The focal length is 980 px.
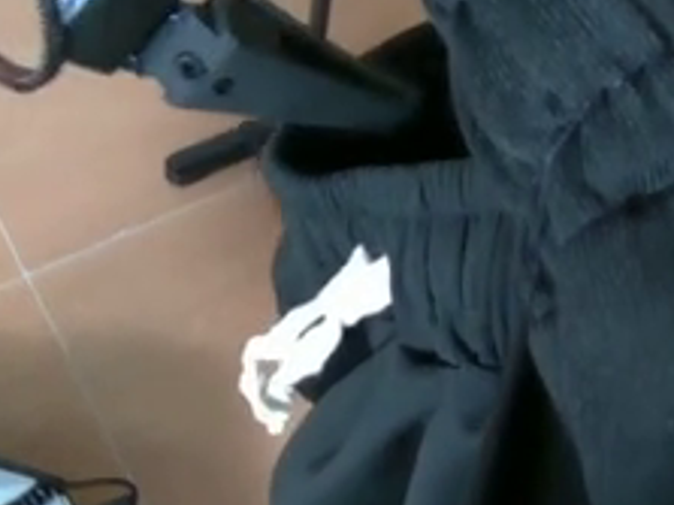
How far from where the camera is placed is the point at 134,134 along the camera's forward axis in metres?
1.388

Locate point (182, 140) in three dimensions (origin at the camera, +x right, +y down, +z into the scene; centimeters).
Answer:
(-19.4, -14.7, 139.0)

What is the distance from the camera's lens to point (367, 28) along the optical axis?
1.458 metres

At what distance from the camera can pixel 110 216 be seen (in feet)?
4.442

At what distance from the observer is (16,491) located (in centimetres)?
104.2

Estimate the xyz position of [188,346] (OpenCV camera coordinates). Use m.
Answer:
(-0.179, 0.122, 1.311)

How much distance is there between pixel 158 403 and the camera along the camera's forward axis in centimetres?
128.9

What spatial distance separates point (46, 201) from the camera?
4.443 ft

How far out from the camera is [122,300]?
1323mm

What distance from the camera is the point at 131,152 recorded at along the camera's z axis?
1.380 meters

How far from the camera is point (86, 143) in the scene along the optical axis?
1.378 metres
